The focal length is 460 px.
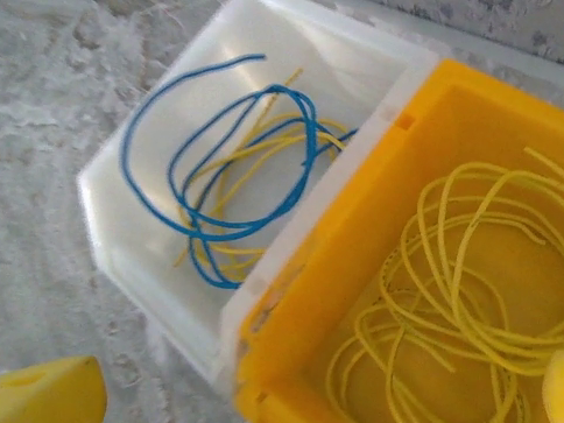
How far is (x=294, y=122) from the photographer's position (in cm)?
27.8

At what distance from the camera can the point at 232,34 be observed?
9.48 inches

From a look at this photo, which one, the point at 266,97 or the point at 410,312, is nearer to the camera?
the point at 410,312

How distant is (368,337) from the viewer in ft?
0.722

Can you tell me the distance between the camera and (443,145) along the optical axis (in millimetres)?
203

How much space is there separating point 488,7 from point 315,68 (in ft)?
0.389

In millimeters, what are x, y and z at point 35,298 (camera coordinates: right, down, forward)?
(-168, 60, 326)

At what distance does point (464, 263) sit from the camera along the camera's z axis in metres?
0.222

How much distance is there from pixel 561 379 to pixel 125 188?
212 mm

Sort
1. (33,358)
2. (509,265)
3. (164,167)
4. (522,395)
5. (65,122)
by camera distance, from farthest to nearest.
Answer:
(65,122)
(33,358)
(164,167)
(509,265)
(522,395)

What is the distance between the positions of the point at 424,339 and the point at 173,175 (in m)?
0.157

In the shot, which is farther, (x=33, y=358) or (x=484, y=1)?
(x=33, y=358)

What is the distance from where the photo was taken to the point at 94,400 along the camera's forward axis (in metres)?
0.096

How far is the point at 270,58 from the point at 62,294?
0.211m

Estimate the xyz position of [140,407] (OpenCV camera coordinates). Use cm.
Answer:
(-8.1, 11.3, 27.0)

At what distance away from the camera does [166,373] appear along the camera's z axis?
0.892 feet

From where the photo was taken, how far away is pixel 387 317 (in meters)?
0.221

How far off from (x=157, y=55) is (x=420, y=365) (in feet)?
0.984

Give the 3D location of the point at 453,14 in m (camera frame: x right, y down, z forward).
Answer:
(0.114, -0.130, 0.289)

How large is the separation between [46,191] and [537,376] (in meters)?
0.346

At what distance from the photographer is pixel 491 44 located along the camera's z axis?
0.284 m

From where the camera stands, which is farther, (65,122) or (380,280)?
(65,122)

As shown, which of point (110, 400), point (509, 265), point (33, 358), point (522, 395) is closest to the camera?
point (522, 395)
